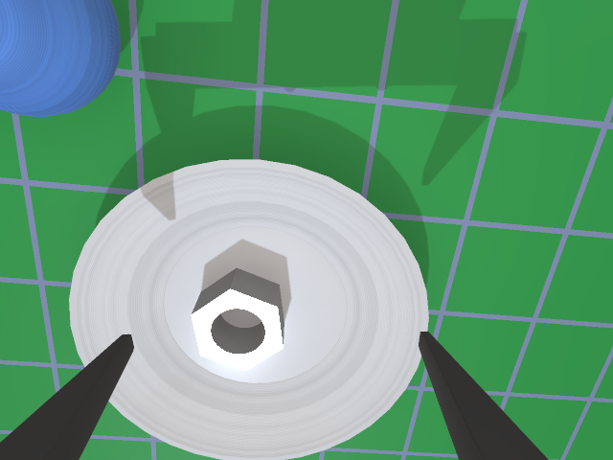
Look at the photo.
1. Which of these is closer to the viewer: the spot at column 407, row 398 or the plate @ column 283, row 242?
The plate @ column 283, row 242 is closer.
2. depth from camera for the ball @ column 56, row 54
Close to 11.6 centimeters.
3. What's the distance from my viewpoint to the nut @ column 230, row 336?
19.4 centimeters.
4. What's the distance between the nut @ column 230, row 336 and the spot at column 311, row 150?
About 9.7 centimeters, straight-line.
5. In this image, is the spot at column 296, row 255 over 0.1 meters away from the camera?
yes
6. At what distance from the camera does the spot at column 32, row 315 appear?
Estimated at 20.2 centimeters.
